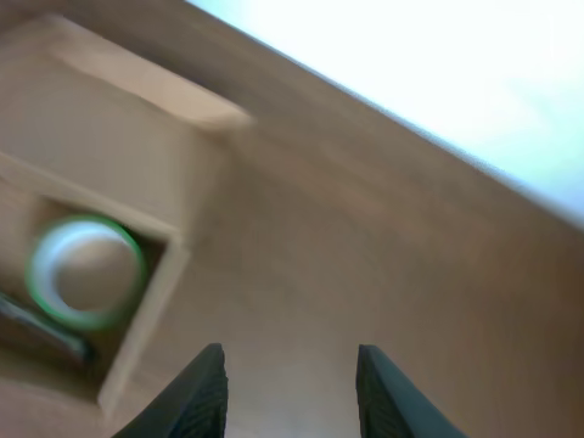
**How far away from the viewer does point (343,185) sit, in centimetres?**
about 48.2 centimetres

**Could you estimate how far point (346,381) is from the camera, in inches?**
about 16.9 inches

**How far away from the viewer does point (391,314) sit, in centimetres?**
about 46.2 centimetres

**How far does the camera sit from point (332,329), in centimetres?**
about 43.8 centimetres

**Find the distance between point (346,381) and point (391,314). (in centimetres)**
about 9.3 centimetres

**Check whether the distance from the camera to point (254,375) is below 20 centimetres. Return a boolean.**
false

